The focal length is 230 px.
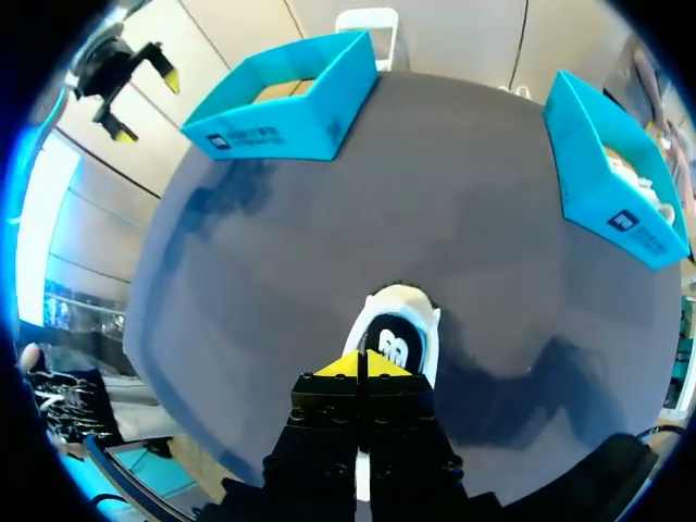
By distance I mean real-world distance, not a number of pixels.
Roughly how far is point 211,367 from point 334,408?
385mm

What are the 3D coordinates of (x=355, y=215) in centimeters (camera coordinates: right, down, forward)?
(-1.3, -7.6, 32.9)

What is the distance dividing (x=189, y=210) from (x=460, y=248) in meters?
0.578

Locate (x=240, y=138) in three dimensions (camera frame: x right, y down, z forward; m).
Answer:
(-0.235, -0.246, 0.341)

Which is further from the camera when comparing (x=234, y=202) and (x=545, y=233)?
(x=234, y=202)

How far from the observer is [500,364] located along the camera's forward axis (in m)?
0.242

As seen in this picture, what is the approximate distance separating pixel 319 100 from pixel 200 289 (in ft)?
1.276

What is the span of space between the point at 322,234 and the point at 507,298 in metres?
0.277

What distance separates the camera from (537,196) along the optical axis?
0.925 feet

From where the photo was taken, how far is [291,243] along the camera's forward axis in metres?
0.339

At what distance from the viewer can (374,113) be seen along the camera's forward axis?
1.242 feet

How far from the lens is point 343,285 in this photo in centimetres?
30.8

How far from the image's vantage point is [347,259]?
315 millimetres

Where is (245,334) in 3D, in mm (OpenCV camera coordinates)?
(-188, 106, 318)

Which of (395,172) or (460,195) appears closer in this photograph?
(460,195)

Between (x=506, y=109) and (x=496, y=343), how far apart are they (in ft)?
1.529

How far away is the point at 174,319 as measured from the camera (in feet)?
1.182

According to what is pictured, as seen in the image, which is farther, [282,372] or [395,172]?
[395,172]

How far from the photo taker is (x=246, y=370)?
0.996ft

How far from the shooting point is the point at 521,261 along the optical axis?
0.877 ft

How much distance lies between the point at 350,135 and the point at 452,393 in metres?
0.447

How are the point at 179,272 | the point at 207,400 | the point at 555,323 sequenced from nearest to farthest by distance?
the point at 555,323 → the point at 207,400 → the point at 179,272

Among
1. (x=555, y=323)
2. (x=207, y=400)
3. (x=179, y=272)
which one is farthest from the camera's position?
(x=179, y=272)
